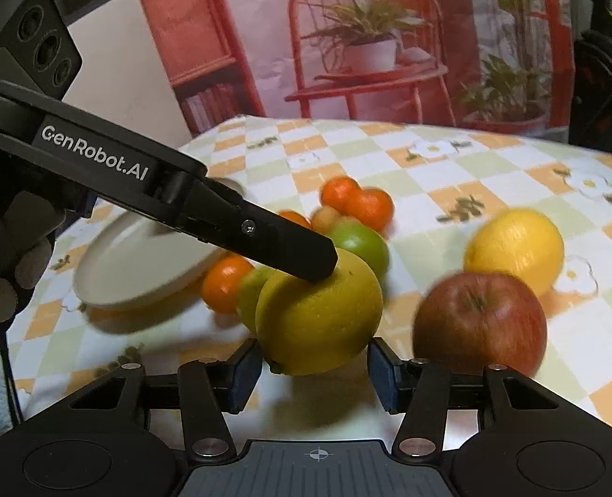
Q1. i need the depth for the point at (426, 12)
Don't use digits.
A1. Seventy-five centimetres

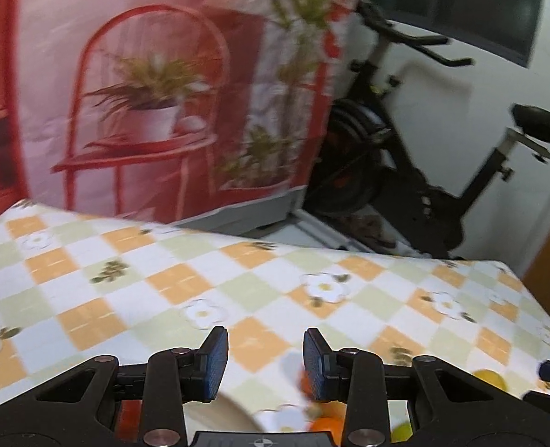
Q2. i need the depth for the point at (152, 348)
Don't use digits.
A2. Twenty-nine centimetres

